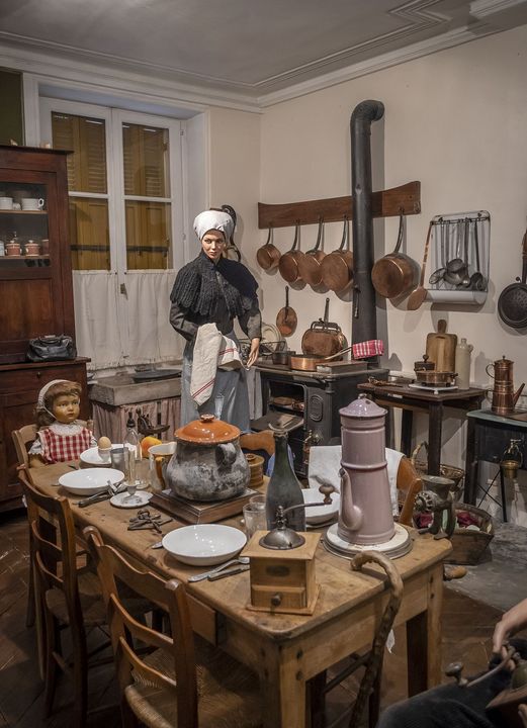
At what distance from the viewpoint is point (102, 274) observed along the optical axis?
17.0 ft

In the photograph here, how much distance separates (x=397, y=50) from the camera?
14.7 feet

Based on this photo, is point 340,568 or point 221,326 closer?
point 340,568

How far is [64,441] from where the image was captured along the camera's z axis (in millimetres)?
3121

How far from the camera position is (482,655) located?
266 centimetres

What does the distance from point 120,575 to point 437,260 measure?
3339mm

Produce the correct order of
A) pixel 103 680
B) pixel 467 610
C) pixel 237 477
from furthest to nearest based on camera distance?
pixel 467 610 → pixel 103 680 → pixel 237 477

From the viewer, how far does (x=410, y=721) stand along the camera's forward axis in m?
1.45

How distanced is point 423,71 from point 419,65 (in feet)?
0.18

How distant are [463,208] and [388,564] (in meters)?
3.25

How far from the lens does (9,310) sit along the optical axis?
165 inches

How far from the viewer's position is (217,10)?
384 cm

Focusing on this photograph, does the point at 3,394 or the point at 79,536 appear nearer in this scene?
the point at 79,536

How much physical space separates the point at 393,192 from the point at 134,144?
2208mm

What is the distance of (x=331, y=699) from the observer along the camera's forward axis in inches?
93.3

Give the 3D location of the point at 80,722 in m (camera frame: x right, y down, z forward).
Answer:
(-0.60, 1.17, 2.12)

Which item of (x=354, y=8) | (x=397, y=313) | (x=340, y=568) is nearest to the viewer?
(x=340, y=568)

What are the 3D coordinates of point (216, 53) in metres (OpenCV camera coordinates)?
(-0.33, -2.18, 4.55)

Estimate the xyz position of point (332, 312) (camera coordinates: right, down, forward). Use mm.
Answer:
(551, -410, 5207)

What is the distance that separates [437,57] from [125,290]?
2887 millimetres

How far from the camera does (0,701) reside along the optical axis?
2.40m

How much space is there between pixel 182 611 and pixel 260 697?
17.1 inches

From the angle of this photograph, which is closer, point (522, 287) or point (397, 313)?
point (522, 287)
